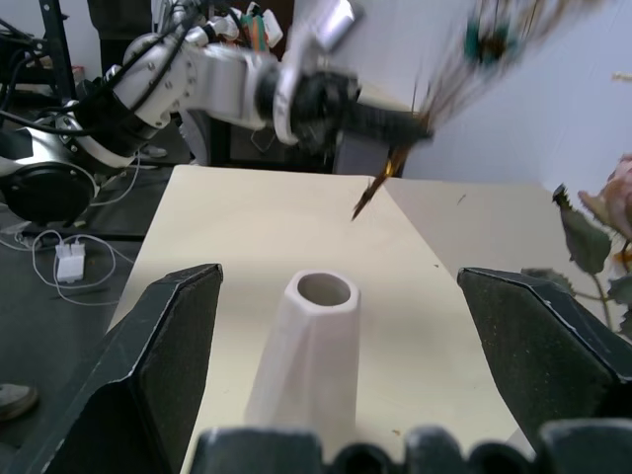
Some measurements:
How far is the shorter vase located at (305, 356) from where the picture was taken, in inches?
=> Roughly 8.7 inches.
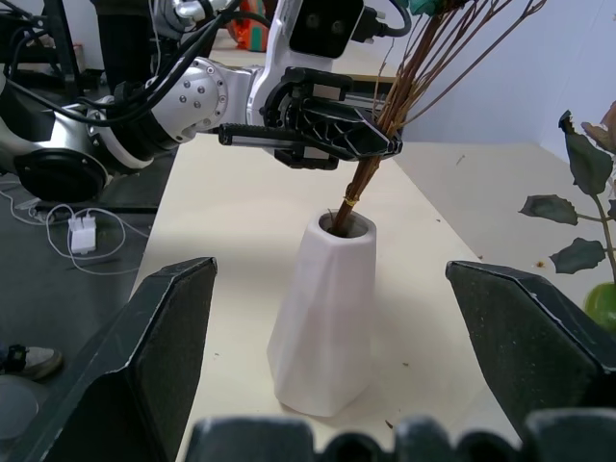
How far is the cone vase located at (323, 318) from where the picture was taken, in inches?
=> Roughly 9.4 inches.
